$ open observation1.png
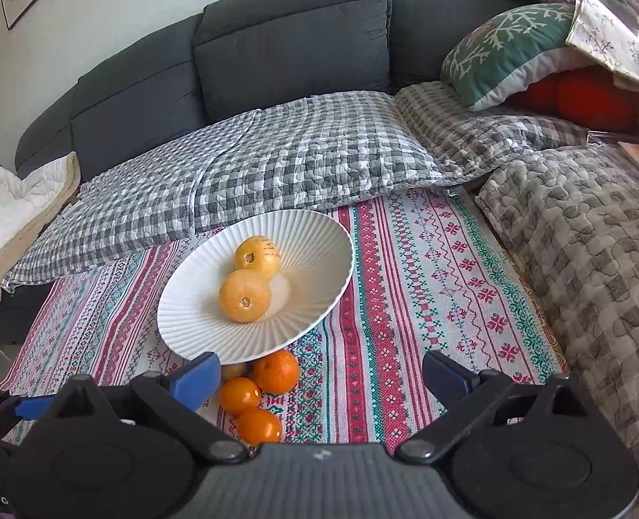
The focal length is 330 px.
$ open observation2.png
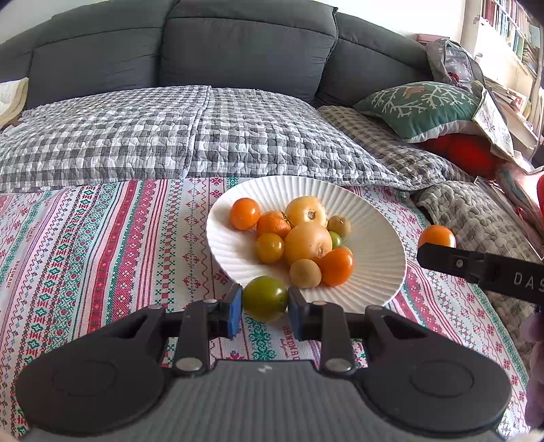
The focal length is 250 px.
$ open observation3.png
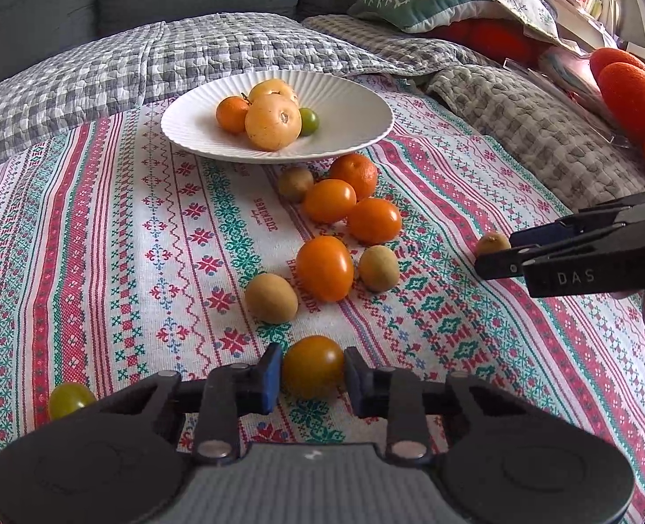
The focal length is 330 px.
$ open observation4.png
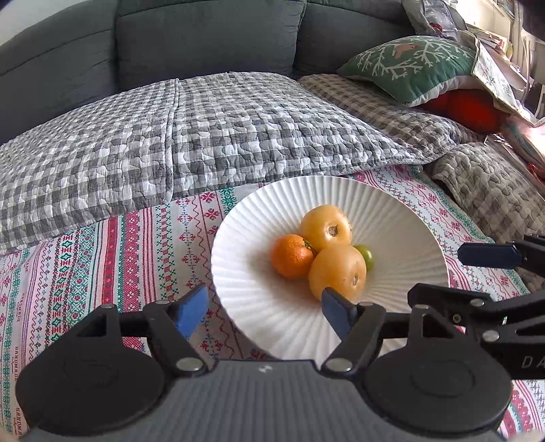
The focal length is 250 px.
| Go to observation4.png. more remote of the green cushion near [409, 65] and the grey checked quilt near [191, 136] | the green cushion |
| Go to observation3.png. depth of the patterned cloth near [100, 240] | 20.1 cm |
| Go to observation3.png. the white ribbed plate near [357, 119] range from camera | 29.9 cm |
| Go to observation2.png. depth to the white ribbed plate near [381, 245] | 26.9 cm |
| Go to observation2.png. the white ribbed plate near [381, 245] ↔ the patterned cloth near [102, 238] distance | 32.4 cm |
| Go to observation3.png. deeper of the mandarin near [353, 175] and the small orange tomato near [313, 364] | the mandarin |
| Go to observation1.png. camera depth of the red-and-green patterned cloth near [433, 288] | 29.1 cm |
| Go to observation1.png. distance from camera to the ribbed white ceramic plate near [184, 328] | 29.9 cm |
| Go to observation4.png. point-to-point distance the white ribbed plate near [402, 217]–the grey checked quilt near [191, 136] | 28.1 cm |
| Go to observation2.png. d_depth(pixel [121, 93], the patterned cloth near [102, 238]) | 34.6 cm |
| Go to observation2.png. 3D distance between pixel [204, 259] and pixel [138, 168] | 19.1 cm |
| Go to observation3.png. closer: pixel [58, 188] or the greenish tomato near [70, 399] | the greenish tomato near [70, 399] |
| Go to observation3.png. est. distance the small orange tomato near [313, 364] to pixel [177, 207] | 16.9 cm |
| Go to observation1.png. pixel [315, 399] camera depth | 23.9 cm |
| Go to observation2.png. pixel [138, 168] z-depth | 33.3 cm |
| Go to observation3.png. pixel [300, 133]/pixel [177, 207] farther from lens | pixel [300, 133] |
